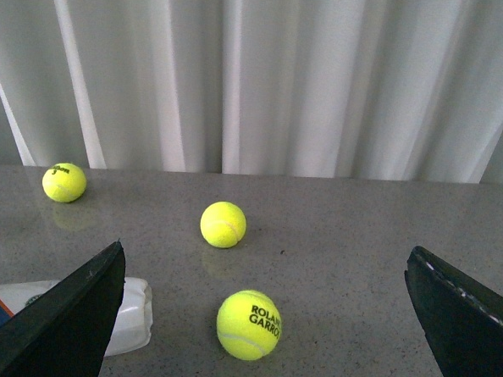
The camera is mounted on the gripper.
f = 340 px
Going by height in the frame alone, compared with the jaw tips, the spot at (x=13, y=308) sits lower.
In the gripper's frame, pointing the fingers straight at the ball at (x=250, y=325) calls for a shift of 9mm to the right and 224mm down.
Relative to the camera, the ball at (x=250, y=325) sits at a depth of 333mm.
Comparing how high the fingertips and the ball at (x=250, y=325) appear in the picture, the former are higher.
